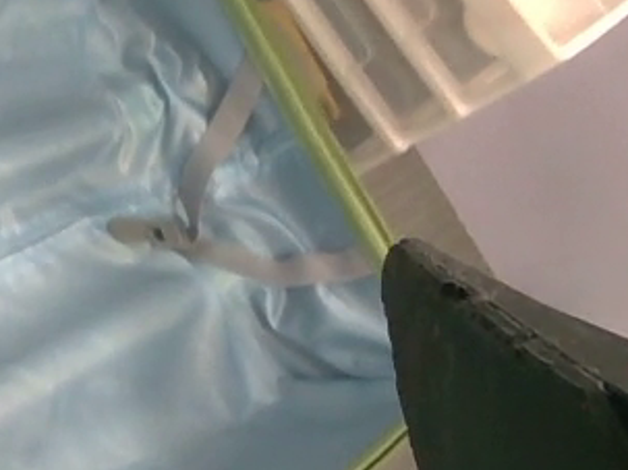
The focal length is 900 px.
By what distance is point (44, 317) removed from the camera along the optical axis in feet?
1.845

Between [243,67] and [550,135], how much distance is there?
13.85 inches

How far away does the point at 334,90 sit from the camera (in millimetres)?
772

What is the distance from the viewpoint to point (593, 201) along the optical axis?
88.0cm

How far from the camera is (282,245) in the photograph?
0.663 meters

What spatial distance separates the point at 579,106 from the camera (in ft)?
2.783

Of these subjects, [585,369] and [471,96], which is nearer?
[585,369]

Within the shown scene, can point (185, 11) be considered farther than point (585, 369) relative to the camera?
Yes

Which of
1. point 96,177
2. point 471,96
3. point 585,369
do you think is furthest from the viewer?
point 471,96

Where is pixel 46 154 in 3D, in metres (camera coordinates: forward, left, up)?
(0.594, 0.183, 0.054)

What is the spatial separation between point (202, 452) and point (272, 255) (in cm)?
14.6

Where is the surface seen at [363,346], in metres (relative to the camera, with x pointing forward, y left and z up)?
(0.654, -0.031, -0.076)

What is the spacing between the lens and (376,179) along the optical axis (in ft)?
2.802

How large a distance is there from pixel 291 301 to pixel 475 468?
54.7 cm

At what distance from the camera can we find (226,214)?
2.165 feet

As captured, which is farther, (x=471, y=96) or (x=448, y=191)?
(x=448, y=191)

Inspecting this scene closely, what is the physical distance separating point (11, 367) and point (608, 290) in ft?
1.924

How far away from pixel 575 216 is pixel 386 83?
25.5 centimetres

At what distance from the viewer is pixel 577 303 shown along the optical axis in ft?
3.060

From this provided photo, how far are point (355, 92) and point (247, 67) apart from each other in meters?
0.146

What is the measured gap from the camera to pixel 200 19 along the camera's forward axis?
648 mm

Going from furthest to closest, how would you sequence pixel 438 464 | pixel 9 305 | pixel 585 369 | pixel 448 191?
pixel 448 191
pixel 9 305
pixel 438 464
pixel 585 369

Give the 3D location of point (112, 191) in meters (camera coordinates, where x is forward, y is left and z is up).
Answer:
(0.632, 0.144, 0.031)
